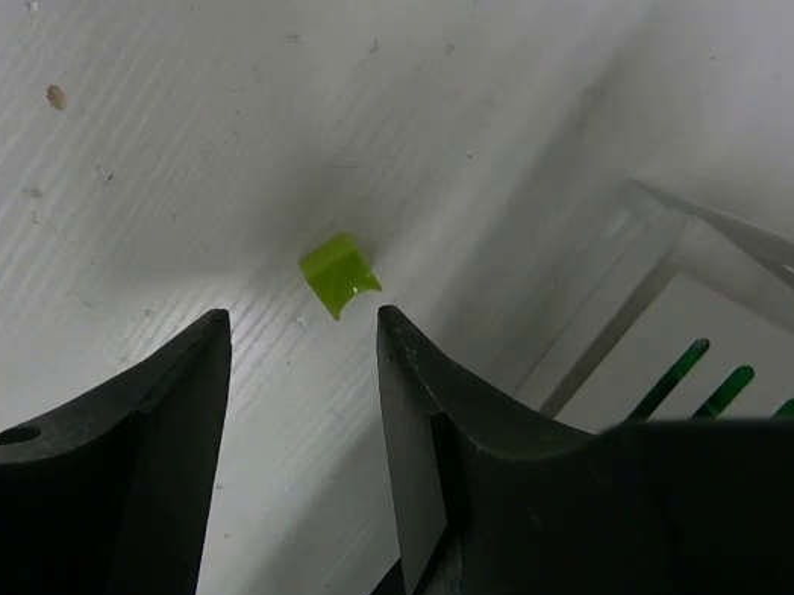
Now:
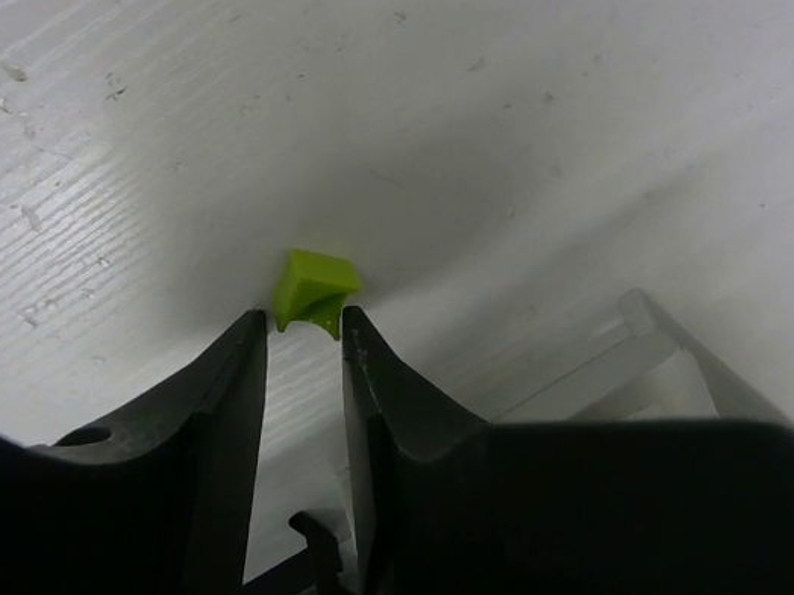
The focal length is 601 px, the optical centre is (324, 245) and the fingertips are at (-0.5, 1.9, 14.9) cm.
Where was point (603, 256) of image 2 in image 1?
[578, 161]
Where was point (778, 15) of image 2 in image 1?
out of view
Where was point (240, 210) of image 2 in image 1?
[237, 233]
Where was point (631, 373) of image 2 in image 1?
[658, 255]
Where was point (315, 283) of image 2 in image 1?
[329, 267]
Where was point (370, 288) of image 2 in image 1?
[373, 256]
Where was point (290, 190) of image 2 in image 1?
[269, 202]
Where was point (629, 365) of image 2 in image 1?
[655, 250]
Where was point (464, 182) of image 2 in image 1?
[412, 143]
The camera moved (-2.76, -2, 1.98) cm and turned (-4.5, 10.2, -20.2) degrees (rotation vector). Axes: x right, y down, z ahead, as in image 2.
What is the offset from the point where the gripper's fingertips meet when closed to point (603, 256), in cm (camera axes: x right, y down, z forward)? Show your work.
In image 1: (578, 161)
Lens distortion: small
With the camera's turn undone = (578, 161) rotated by (4.5, -10.2, 20.2) degrees = (483, 190)
Disparity in x = 483 - 603 = -120 px
Pixels from centre = 483 - 324 = 159 px
Depth = (focal length · move right - pixels from centre · move ahead) / disparity = (601 · (-2.76) - 159 · 1.98) / (-120) = (-1658.76 - 314.82) / (-120) = -1973.58 / (-120) = 16.4 cm
Right of the camera = (x - centre x) · depth / focal length = (603 - 324) · 16.4 / 601 = 7.6 cm
Down from the camera = (y - centre y) · depth / focal length = (256 - 245) · 16.4 / 601 = 0.3 cm
From the fingertips = (right, down, depth) - fingertips = (7.6, 0.3, 16.4) - (-0.5, 1.9, 14.9) = (8.1, -1.6, 1.5) cm
If I closed now, would that point be between the fingertips? no
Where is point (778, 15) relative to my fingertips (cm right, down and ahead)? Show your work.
In image 1: out of view, so can't triangulate
Depth by eye ≈ 13.8 cm
Right of the camera ≈ 10.6 cm
Down from the camera ≈ -5.3 cm
From the fingertips = (right, down, depth) - fingertips = (10.6, -5.3, 13.8) - (-0.5, 1.9, 14.9) = (11.1, -7.2, -1.1) cm
If I closed now, would that point be between the fingertips? no
